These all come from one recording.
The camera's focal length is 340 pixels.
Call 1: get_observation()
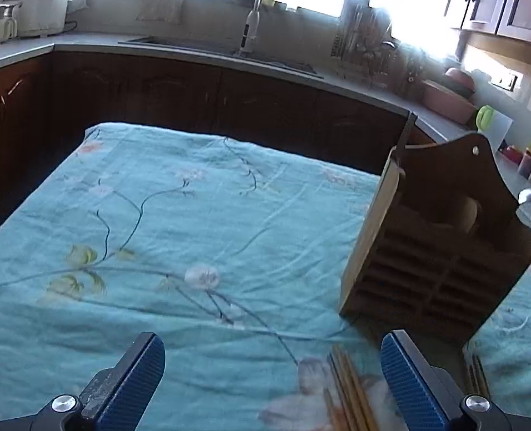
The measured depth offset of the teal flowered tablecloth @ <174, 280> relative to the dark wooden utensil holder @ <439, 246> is 3.9cm.
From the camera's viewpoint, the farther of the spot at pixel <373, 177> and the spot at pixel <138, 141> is the spot at pixel <373, 177>.
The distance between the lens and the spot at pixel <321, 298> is 30.6cm.
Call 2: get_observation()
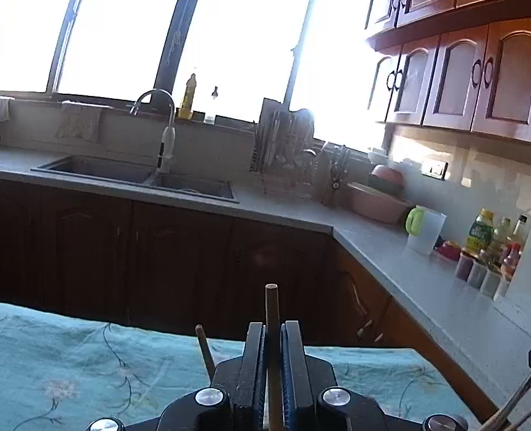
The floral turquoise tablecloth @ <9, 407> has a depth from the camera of 25.6cm.
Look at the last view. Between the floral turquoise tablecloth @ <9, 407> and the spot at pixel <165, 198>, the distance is 89.1cm.
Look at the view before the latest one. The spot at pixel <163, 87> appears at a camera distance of 116.5cm.
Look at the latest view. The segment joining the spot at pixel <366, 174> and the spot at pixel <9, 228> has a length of 161.0cm.
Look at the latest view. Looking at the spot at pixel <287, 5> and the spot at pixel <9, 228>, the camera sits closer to the spot at pixel <9, 228>.
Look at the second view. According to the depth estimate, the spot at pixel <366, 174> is 167.5cm from the camera.
